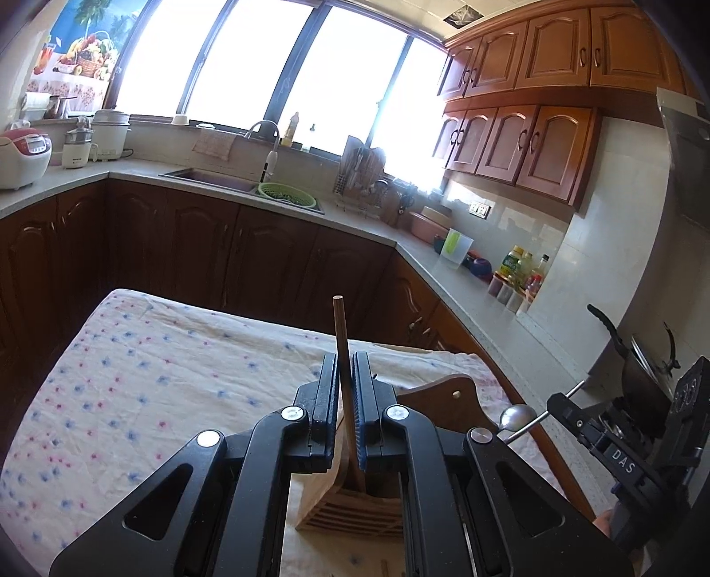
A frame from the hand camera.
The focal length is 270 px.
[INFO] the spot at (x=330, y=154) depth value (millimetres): 1595
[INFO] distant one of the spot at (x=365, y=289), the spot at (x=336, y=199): spot at (x=336, y=199)
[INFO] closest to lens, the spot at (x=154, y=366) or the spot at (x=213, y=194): spot at (x=154, y=366)
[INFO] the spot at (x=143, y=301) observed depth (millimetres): 367
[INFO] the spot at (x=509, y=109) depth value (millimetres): 907
